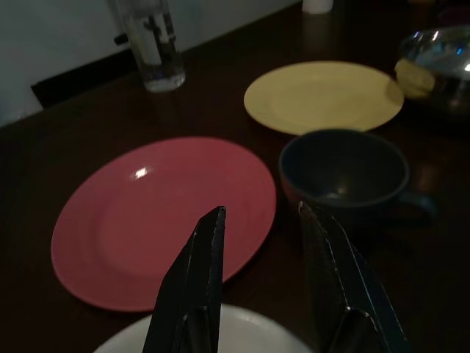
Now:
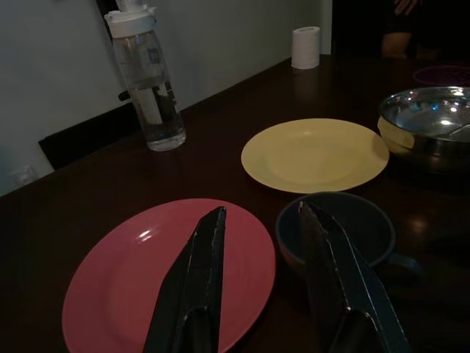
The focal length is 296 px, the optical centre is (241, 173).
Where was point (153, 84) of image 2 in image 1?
[151, 13]
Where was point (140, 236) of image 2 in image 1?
[136, 173]
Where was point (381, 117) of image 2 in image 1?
[400, 57]
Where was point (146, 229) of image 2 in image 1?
[142, 166]
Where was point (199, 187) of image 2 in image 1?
[198, 127]
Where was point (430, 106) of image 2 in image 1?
[455, 49]
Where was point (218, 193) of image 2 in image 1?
[218, 134]
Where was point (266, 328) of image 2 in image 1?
[264, 264]
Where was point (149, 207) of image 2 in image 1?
[145, 145]
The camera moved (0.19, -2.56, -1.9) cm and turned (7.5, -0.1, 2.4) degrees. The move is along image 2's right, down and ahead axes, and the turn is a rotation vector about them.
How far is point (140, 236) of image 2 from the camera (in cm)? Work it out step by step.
Match in image 1: (136, 173)
Lens distortion: small
With the camera's turn undone = (136, 173) rotated by (-7.5, 0.1, -2.4) degrees = (136, 216)
Shift in y = 216 − 236 = -20 px
Pixels from centre = 216 − 173 = 43 px
Depth = (focal length × move down − pixels from centre × move ahead) ÷ shift = (296 × (-2.56) − 43 × (-1.9)) ÷ (-20) = (-757.76 − (-81.7)) ÷ (-20) = -676.06 ÷ (-20) = 33.8 cm
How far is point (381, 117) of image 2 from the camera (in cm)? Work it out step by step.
Match in image 1: (400, 57)
Lens distortion: small
With the camera's turn undone = (400, 57) rotated by (-7.5, 0.1, -2.4) degrees = (390, 93)
Shift in y = 93 − 117 = -24 px
Pixels from centre = 93 − 173 = -80 px
Depth = (focal length × move down − pixels from centre × move ahead) ÷ shift = (296 × (-2.56) − (-80) × (-1.9)) ÷ (-24) = (-757.76 − 152) ÷ (-24) = -909.76 ÷ (-24) = 37.9 cm
